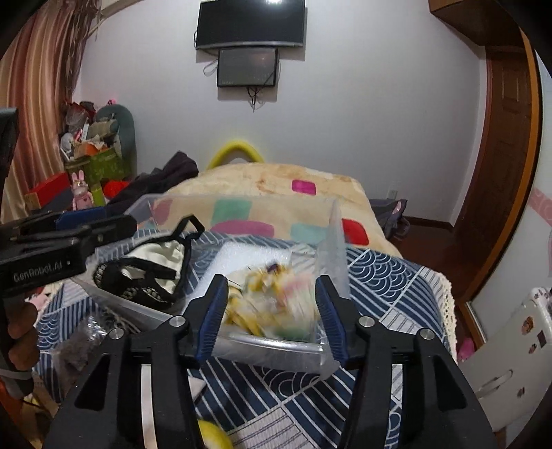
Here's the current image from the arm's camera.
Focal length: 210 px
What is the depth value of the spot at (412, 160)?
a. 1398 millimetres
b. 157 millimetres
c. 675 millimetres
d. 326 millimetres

a

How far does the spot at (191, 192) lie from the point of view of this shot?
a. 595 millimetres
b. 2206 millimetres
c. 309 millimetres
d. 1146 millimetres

a

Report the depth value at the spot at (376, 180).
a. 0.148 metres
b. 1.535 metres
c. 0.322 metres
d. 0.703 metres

b

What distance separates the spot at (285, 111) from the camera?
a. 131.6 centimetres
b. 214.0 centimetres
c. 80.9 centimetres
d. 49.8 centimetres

a

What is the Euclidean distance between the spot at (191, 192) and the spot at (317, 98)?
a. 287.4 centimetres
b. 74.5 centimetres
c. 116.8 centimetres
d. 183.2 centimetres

c

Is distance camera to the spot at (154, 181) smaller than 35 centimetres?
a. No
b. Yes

a

